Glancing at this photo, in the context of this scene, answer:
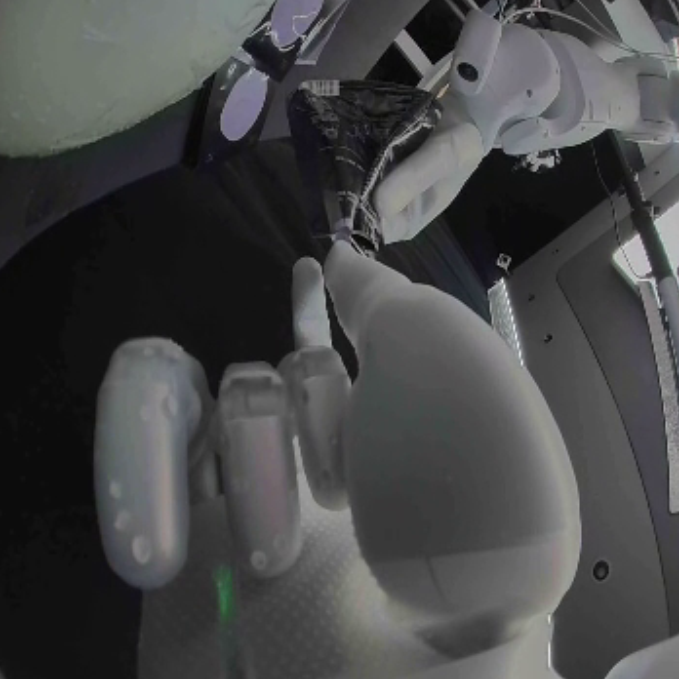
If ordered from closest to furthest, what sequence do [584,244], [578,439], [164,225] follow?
[164,225]
[578,439]
[584,244]

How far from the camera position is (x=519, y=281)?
2.258 metres

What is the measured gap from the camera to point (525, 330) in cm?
186.8

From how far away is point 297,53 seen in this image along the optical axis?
0.271m

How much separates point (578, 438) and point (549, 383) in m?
0.432

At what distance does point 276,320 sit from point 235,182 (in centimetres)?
40.1

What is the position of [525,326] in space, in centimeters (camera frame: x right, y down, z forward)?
(159.1, -8.6, 188.9)

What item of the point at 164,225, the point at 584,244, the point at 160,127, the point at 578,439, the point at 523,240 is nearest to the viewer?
the point at 160,127

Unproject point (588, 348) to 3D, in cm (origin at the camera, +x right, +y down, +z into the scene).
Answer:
(164.9, 5.1, 125.3)

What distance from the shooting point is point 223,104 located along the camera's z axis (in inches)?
9.48

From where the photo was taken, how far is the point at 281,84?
31.1 cm

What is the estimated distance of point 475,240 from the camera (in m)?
2.521

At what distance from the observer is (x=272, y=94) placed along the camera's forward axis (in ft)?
0.998

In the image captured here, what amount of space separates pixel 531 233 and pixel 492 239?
0.433 meters

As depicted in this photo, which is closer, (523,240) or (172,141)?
(172,141)

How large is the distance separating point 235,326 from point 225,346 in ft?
0.164

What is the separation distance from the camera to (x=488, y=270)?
2612mm

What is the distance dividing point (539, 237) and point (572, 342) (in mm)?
1252

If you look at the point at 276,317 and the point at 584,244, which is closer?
the point at 276,317

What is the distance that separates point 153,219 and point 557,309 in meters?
2.491

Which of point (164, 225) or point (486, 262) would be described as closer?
point (164, 225)

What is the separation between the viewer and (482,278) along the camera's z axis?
2692mm

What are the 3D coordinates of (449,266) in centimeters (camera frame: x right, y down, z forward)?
(90.3, -48.5, 200.0)
